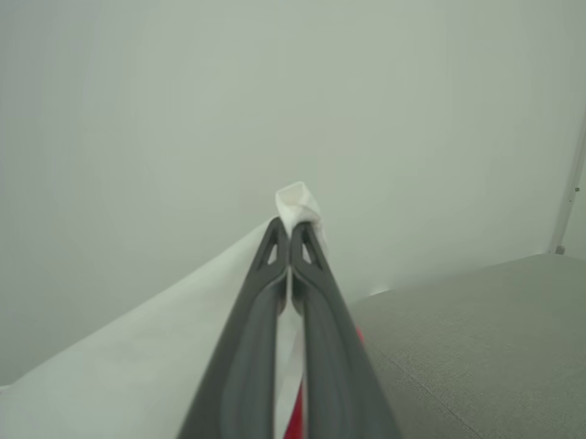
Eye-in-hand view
Prompt: What's the distance between the spot at column 577, row 16 and the spot at column 79, row 164 (meters)?
Response: approx 1.657m

Prompt: Quick one: depth of the spot at column 177, row 188 (meters)?
Response: Its depth is about 0.639m.

Prompt: Find the distance between the spot at column 115, row 138 and the camera. Use meters.
Response: It's 0.554m away.

Prompt: Report the depth value at the spot at column 79, row 164. Use meters.
Response: 0.537m from the camera.

